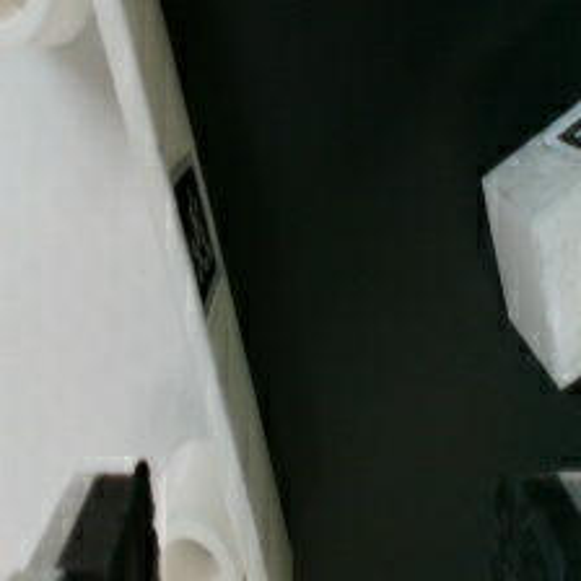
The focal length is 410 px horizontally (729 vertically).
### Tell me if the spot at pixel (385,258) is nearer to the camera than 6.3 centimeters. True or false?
false

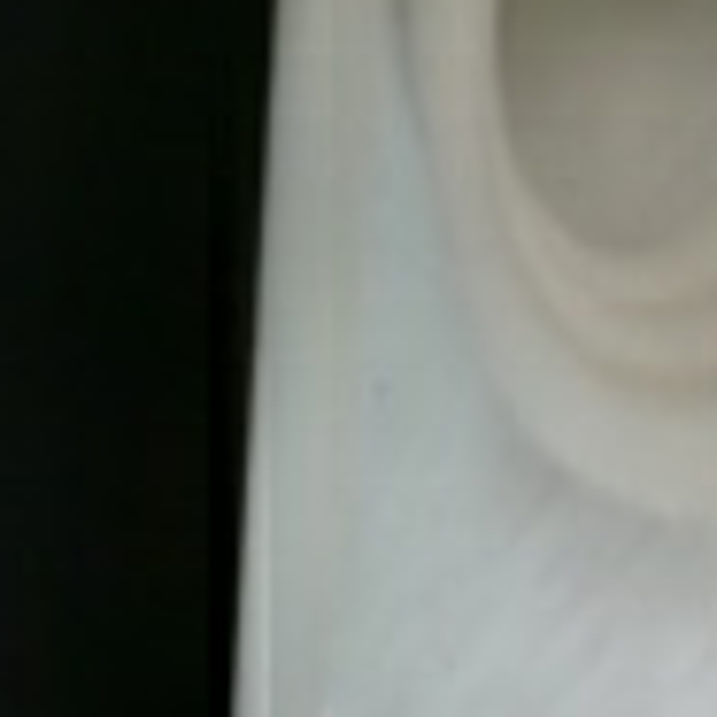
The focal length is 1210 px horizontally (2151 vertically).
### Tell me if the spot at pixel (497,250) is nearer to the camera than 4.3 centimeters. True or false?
false

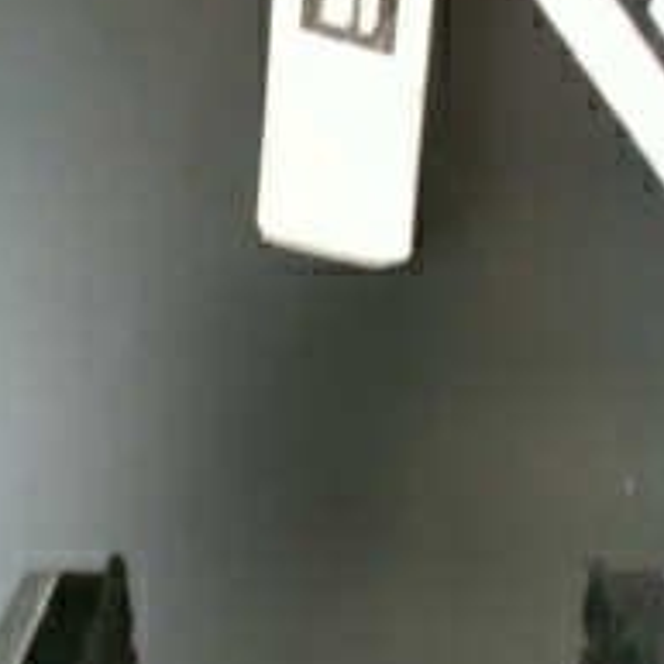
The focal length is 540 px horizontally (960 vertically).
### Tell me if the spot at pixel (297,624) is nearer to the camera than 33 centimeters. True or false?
true

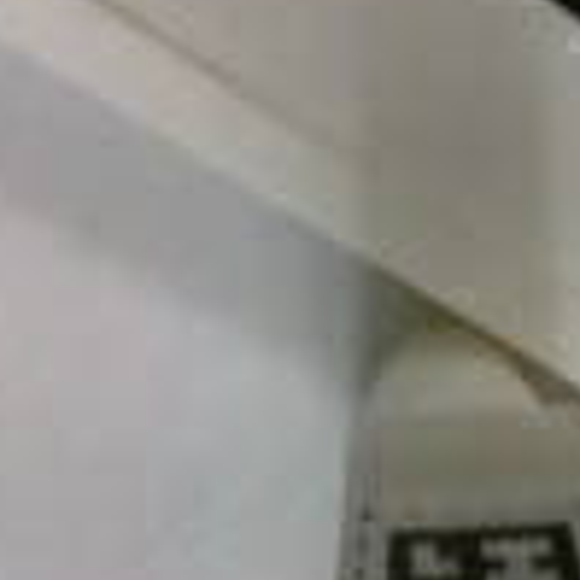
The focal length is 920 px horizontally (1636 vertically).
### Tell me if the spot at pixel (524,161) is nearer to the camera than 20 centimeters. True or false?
true

